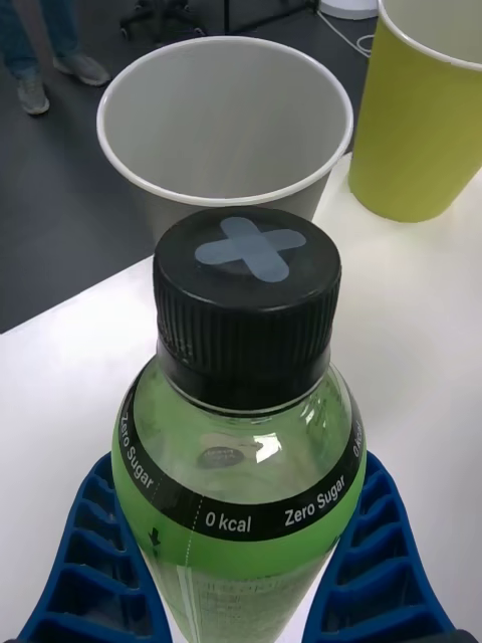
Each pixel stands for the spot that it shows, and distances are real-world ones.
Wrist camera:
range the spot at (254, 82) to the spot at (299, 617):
51.2 cm
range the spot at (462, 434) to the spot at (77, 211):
155.0 cm
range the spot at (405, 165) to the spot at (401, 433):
31.5 cm
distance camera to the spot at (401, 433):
43.0 cm
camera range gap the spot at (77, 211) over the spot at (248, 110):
114.7 cm
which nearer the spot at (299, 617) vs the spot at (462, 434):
the spot at (299, 617)
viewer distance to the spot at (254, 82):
39.4 cm
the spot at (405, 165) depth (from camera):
47.3 cm
